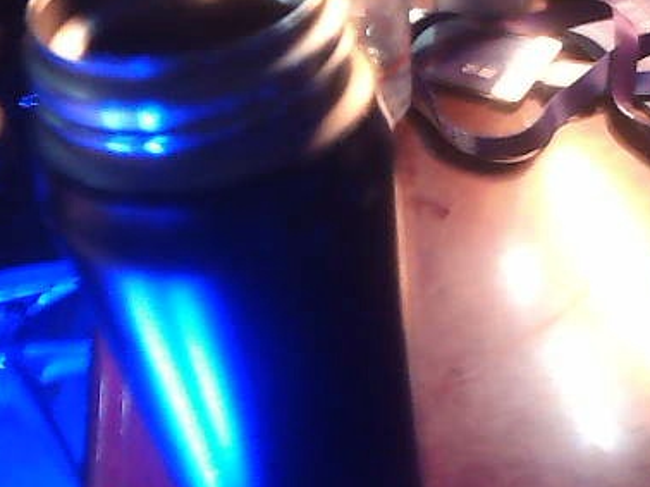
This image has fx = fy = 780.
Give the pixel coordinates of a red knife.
Not in this picture.

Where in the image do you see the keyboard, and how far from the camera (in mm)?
No keyboard visible.

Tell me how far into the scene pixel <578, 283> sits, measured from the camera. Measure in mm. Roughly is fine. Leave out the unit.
333

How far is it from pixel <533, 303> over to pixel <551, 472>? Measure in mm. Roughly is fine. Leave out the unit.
80

